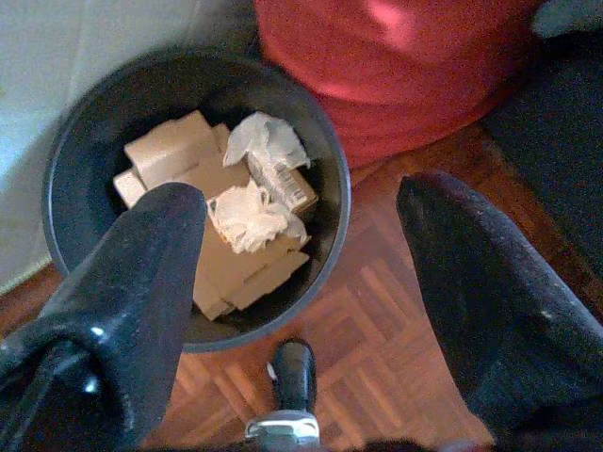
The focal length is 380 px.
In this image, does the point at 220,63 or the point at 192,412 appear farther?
the point at 192,412

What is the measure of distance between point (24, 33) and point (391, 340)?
59.4 cm

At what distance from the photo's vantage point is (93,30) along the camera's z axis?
1.006 ft

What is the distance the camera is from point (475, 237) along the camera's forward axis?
0.223ft

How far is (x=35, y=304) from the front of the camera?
0.64 meters

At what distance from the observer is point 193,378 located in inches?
24.53

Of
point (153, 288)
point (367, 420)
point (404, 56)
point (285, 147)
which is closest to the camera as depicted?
point (153, 288)

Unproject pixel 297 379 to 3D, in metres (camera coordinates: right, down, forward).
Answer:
(-0.005, 0.237, 0.577)

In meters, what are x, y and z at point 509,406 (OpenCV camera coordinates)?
(0.034, 0.030, 0.062)

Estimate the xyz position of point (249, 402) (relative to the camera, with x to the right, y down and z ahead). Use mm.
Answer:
(-84, 293, 620)

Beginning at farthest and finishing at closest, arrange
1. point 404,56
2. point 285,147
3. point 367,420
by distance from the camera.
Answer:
1. point 367,420
2. point 285,147
3. point 404,56

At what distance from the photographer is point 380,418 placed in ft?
2.02

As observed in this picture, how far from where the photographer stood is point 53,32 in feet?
0.94

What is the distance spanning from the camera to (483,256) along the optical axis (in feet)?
0.22

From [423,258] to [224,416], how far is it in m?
0.63

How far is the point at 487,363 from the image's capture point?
6.4 cm

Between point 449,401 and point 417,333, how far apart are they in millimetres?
117

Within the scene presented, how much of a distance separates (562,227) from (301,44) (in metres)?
0.56

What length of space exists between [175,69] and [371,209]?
386mm

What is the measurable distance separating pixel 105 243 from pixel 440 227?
0.212 feet

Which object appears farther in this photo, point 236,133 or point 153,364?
point 236,133

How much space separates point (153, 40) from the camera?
35.9cm

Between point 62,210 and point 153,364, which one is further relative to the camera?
point 62,210
